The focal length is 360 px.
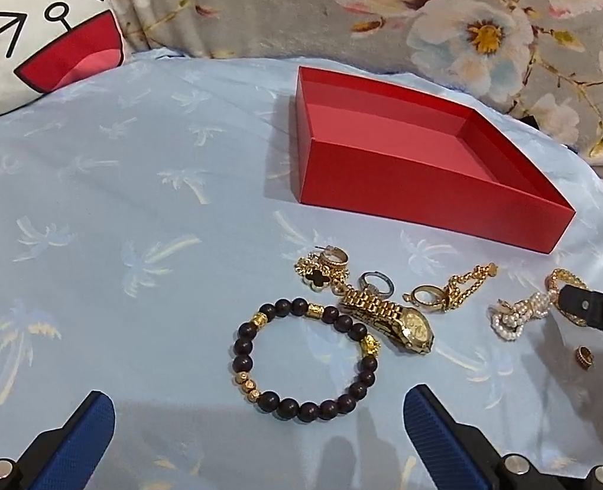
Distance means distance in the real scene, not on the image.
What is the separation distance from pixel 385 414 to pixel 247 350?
6.6cm

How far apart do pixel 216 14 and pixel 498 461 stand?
0.64m

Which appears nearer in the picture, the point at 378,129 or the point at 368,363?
the point at 368,363

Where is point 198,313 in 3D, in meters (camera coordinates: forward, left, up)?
(0.162, 0.047, -0.032)

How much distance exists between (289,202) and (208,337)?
4.92 inches

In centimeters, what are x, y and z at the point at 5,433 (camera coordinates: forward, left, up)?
(9.2, 11.5, -7.2)

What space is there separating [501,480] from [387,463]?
0.229 feet

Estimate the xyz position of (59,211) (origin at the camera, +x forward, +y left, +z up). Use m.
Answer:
(0.200, 0.156, 0.026)

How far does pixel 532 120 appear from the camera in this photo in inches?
22.37

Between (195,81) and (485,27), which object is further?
(485,27)

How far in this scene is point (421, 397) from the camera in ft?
0.33

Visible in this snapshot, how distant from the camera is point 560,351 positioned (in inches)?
7.48

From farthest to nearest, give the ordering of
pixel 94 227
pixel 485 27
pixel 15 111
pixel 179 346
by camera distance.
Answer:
pixel 485 27 → pixel 15 111 → pixel 94 227 → pixel 179 346

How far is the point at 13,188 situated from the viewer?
21.2 cm

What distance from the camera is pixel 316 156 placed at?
0.23 metres

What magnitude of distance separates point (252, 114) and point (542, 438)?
0.38m

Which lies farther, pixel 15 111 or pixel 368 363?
pixel 15 111

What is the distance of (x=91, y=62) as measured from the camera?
407 mm

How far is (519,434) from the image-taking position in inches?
5.47

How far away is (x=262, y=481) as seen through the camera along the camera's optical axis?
0.356ft

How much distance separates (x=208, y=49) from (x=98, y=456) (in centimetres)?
62.2

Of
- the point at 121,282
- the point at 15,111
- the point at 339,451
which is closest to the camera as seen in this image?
the point at 339,451

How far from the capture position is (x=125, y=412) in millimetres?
116
